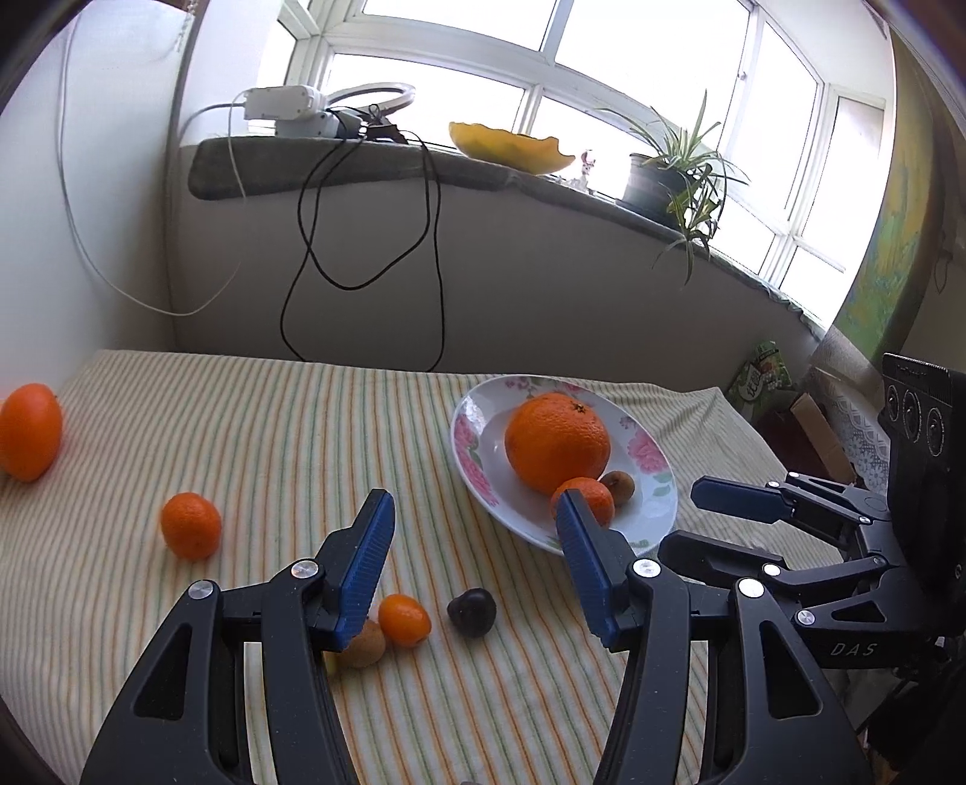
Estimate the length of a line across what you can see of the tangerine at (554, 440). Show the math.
True span ≈ 6.8 cm
Edges: (507, 458), (603, 423)
Span in pixels = √((603 − 507)² + (458 − 423)²) = 102 px
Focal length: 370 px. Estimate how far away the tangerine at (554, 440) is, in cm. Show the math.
Depth = focal length × true span ÷ span in pixels = 370 × 6.8 ÷ 102 = 24.7 cm
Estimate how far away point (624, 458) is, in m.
0.290
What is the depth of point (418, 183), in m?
0.397
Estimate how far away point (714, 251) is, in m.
0.558
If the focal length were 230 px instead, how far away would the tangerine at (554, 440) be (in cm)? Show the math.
Depth = focal length × true span ÷ span in pixels = 230 × 6.8 ÷ 102 = 15.3 cm
